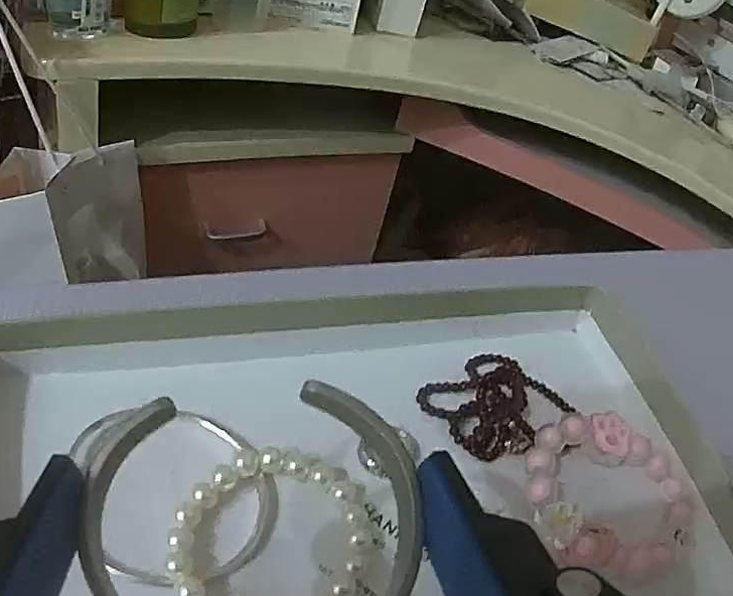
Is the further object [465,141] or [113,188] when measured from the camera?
[465,141]

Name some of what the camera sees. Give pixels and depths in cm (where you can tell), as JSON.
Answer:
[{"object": "pink bead bracelet", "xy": [607, 491]}, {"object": "cluttered curved desk", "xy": [357, 56], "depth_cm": 59.4}, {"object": "paper bag", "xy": [35, 230], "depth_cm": 43.3}, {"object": "thin silver bangle", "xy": [144, 491]}, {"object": "pearl bracelet", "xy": [277, 552]}, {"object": "dark red bead string", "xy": [486, 407]}]

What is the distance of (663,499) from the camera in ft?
0.810

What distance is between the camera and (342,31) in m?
0.632

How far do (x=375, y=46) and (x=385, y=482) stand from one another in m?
0.526

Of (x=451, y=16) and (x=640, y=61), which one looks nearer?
(x=451, y=16)

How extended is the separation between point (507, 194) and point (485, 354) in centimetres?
75.7

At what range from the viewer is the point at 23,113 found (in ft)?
1.543

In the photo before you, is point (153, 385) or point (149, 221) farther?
point (149, 221)

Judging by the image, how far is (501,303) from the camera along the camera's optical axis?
291 millimetres

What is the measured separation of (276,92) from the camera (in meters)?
0.658

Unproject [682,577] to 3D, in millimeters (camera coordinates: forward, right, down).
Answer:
(219, 139, 114)

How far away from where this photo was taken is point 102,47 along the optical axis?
474 mm

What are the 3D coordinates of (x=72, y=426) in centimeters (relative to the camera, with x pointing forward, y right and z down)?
(20.4, -10.6, 4.7)

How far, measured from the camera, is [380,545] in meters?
0.204

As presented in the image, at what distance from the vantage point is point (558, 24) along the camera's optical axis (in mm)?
812

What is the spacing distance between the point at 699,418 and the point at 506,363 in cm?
12.4

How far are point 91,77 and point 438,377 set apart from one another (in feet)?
1.268
